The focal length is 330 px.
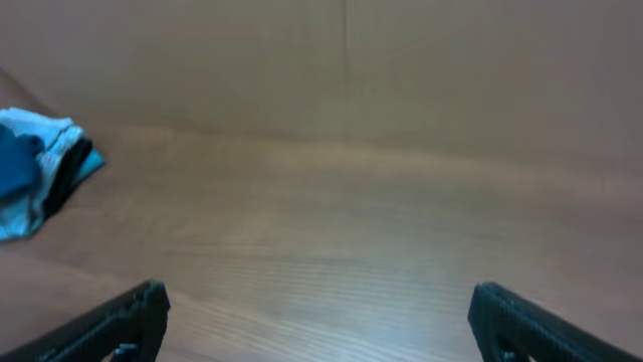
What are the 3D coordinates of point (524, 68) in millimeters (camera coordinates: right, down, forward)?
(315, -168, 493)

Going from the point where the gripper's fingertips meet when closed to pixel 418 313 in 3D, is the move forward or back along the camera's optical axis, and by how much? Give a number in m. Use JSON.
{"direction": "forward", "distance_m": 0.381}

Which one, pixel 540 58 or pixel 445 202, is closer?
pixel 540 58

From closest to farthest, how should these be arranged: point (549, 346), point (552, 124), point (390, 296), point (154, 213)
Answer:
point (549, 346)
point (390, 296)
point (552, 124)
point (154, 213)

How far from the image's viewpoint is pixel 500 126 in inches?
22.86

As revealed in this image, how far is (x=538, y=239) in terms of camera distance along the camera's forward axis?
520mm

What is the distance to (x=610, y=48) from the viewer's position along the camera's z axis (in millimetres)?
445

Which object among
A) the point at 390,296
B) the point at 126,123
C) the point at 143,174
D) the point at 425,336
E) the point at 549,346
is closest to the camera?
the point at 549,346

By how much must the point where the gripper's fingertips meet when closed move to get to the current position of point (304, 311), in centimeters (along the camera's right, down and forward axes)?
(-2.0, 16.7, 40.4)

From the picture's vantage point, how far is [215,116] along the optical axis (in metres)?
0.748

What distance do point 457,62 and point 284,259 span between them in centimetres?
42.6

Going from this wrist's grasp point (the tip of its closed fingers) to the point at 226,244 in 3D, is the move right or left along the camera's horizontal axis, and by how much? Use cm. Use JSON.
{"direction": "left", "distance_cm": 16.6}

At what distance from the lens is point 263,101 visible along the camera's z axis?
0.675 meters

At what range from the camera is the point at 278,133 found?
740 mm

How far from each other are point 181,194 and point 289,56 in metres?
0.355

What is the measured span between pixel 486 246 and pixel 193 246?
506 millimetres

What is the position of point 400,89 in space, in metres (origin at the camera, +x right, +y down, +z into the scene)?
(0.145, -0.158, 0.576)

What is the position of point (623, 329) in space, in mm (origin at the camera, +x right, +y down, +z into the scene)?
(405, 199, 431)

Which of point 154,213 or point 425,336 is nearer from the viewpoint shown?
point 425,336

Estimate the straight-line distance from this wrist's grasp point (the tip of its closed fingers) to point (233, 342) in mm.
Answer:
460

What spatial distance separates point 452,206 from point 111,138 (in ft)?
2.688

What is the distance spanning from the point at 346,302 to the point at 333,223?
5.56 inches

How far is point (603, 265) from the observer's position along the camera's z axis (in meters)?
0.482

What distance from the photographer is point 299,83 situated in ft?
2.035

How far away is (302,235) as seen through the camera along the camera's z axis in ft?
1.904

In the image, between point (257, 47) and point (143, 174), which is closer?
point (257, 47)

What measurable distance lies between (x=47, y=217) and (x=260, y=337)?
54.7cm
